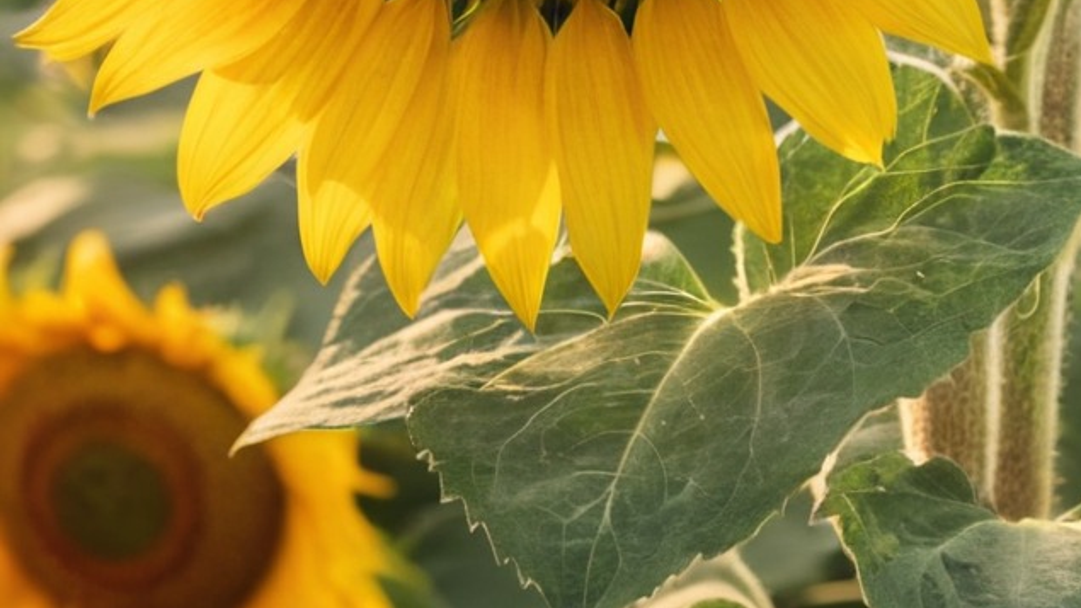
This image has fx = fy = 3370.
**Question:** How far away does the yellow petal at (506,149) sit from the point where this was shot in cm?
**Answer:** approx. 79.3 centimeters

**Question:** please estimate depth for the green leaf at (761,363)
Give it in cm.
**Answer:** approx. 73.6 centimeters

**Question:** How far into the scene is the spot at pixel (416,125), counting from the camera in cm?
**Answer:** approx. 79.8 centimeters

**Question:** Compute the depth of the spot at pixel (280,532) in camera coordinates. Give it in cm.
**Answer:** approx. 122.8 centimeters

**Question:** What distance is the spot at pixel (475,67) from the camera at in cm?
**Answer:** approx. 79.9 centimeters

